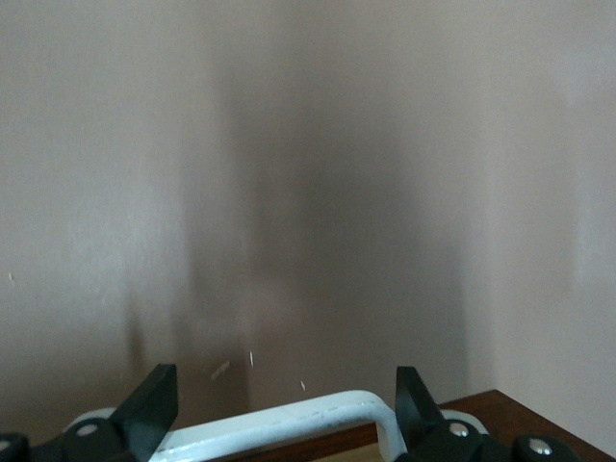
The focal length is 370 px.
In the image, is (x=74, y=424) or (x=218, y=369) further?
(x=218, y=369)

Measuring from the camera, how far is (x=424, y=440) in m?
0.103

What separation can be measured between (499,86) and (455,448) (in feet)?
1.052

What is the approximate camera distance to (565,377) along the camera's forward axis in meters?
0.361

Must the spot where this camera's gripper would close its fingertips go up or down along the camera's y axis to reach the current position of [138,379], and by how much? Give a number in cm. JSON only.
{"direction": "down", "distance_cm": 4.1}

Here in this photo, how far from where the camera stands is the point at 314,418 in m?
0.132

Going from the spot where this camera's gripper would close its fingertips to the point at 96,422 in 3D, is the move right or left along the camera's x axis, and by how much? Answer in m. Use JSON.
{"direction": "left", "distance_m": 0.054}

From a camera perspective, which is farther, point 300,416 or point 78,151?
point 78,151

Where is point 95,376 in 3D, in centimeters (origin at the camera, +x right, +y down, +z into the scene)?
(-15.0, 9.9, 25.7)

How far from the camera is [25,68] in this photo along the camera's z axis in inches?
9.32

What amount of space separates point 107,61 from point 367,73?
187 mm

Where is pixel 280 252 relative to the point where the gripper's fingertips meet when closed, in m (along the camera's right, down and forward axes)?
(-0.013, -0.049, 0.121)

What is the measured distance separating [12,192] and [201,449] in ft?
0.717

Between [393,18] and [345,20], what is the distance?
0.136 feet

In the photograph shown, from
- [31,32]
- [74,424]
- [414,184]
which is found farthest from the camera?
[414,184]

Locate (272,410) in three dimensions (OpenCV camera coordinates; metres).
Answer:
(-0.014, 0.064, 0.135)

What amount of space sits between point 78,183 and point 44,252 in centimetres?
5.1

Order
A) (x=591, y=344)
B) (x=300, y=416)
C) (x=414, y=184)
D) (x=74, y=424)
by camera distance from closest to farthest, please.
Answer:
(x=74, y=424) < (x=300, y=416) < (x=414, y=184) < (x=591, y=344)

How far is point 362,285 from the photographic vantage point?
30.3cm

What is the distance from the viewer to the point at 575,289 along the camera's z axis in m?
0.358

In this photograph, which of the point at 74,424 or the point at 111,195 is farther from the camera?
the point at 111,195

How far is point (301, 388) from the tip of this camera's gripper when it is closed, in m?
0.144

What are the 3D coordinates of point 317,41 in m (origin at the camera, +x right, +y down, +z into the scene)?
(0.005, -0.147, 0.282)

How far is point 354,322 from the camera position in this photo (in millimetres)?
304

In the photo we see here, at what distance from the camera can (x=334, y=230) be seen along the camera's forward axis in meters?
0.295

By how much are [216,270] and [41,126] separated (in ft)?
0.483

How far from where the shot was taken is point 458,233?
0.323m
